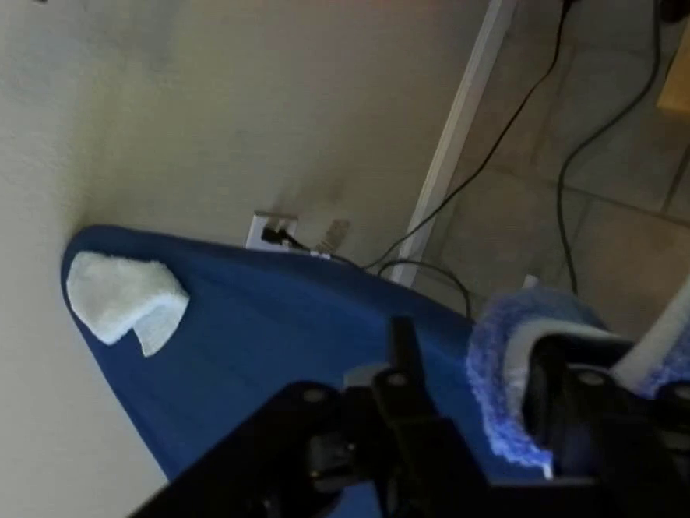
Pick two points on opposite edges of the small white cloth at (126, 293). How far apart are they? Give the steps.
True span ≈ 11.2 cm
Edges: (111, 345), (137, 260)
Apparent span = √((137 − 111)² + (345 − 260)²) = 89 px
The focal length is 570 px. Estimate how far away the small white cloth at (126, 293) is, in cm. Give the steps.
Distance = focal length × true span ÷ apparent span = 570 × 11.2 ÷ 89 = 71.7 cm
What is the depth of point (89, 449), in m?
0.97
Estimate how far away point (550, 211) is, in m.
1.32
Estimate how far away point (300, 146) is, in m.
1.05
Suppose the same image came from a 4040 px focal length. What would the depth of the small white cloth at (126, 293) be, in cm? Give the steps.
Distance = focal length × true span ÷ apparent span = 4040 × 11.2 ÷ 89 = 508.4 cm
